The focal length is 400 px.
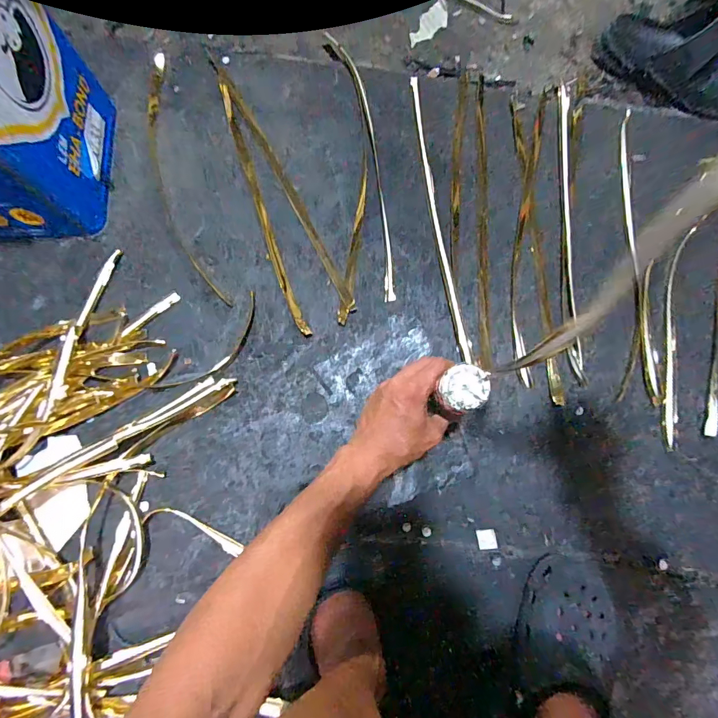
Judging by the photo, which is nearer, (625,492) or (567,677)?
(567,677)

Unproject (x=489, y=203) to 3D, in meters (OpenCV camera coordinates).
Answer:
(0.193, -0.231, 0.597)

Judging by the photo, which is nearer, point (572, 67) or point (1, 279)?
point (1, 279)

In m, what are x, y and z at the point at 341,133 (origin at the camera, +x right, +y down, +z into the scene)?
(-0.027, -0.345, 0.616)

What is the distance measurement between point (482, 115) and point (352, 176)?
0.220m

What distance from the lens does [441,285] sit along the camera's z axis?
1.902ft

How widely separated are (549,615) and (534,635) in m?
0.029

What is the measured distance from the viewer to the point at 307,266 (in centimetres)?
58.7

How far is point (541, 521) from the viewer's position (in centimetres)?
52.6

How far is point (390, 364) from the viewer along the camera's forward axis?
548 millimetres

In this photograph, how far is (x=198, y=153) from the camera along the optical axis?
23.98 inches

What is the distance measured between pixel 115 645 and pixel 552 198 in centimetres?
79.3

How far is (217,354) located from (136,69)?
0.478 m

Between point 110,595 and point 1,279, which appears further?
point 1,279

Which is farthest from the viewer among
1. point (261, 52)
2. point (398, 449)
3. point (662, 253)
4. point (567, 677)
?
point (261, 52)

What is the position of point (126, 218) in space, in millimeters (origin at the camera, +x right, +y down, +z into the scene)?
(-338, -204, 585)

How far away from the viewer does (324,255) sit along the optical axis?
1.926 ft

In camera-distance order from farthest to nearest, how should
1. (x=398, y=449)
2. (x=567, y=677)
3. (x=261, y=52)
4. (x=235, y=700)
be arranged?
1. (x=261, y=52)
2. (x=567, y=677)
3. (x=398, y=449)
4. (x=235, y=700)

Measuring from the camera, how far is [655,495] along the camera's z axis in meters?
0.519

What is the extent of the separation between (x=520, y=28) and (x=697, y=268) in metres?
0.487

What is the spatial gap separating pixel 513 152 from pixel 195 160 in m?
0.477

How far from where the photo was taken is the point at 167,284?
56.7 cm

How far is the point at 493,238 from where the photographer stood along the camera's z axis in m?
0.589
